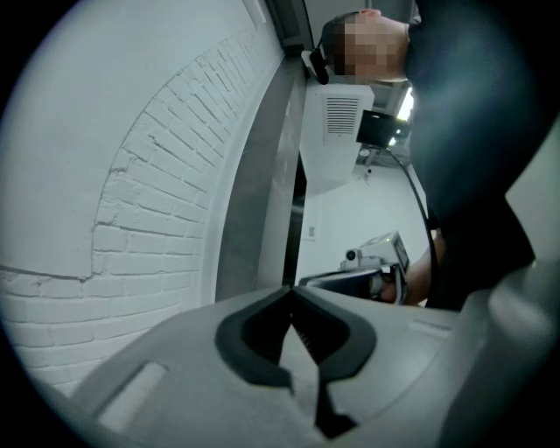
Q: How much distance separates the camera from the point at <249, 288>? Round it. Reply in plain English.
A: I'd say 0.5 m.
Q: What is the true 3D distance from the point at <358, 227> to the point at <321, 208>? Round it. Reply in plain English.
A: About 0.9 m.
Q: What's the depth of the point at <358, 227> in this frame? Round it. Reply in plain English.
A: Looks like 2.7 m.
